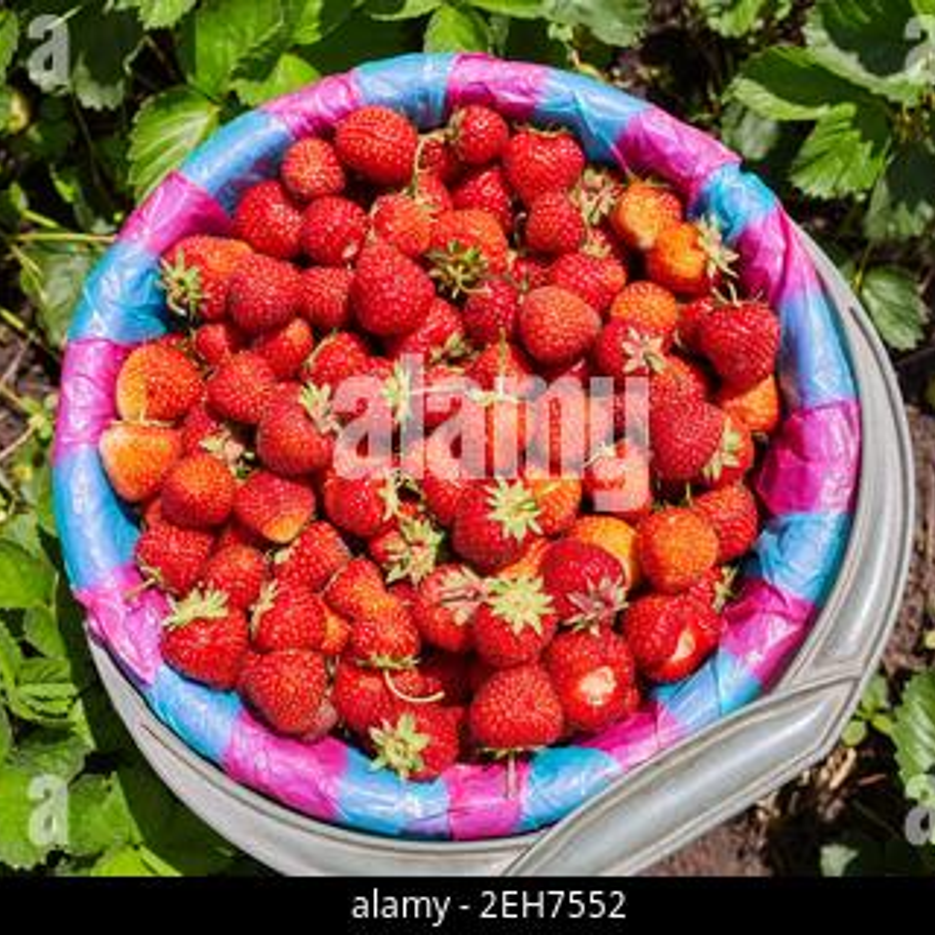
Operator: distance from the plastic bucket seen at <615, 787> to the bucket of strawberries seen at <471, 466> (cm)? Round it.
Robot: That's roughly 12 cm.
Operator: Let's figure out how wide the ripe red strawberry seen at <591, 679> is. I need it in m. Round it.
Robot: Just about 0.03 m.
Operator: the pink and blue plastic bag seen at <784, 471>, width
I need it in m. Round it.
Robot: Just about 0.28 m.
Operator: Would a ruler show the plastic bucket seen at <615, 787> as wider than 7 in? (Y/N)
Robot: Y
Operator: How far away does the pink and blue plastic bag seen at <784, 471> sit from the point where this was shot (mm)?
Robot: Depth: 711 mm.
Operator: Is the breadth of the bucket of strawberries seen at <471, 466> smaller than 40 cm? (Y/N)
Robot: Y
